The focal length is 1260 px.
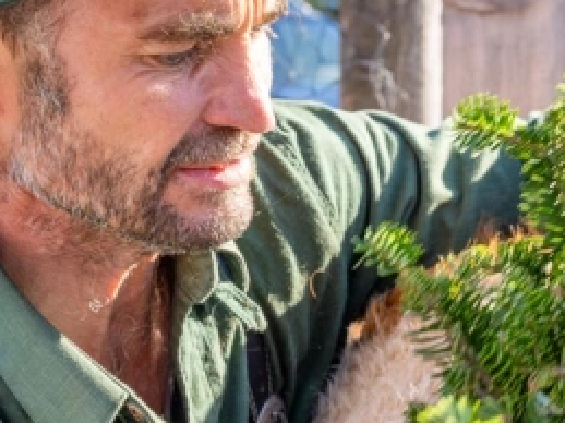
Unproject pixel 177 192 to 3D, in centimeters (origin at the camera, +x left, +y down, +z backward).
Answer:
(13, -2, -160)

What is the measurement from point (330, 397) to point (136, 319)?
31cm

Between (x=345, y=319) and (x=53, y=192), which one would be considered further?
(x=345, y=319)

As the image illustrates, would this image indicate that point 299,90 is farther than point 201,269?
Yes

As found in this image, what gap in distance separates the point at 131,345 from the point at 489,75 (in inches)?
47.2

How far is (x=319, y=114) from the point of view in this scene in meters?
2.04

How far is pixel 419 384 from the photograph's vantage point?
1619 millimetres

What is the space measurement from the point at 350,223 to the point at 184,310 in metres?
0.31

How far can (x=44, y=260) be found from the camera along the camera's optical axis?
1757 mm

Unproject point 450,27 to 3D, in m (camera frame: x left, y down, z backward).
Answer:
(-0.38, -0.41, -2.78)

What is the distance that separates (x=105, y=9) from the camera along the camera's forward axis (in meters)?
1.57

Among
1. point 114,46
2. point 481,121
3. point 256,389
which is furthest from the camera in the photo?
point 256,389

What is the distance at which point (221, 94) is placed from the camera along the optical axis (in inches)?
62.1

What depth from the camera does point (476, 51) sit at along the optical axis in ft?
9.00

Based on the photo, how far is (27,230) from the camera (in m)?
1.75

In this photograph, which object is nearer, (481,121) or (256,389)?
(481,121)

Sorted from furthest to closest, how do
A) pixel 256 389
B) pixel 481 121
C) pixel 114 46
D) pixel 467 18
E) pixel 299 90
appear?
pixel 299 90 → pixel 467 18 → pixel 256 389 → pixel 114 46 → pixel 481 121

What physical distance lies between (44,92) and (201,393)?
0.48 m

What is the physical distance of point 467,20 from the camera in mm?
2742

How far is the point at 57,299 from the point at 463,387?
68 centimetres

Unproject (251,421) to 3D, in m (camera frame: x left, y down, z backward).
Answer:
(0.04, 0.30, -1.85)

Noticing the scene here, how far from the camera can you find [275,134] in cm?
193

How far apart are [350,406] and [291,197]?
32 cm
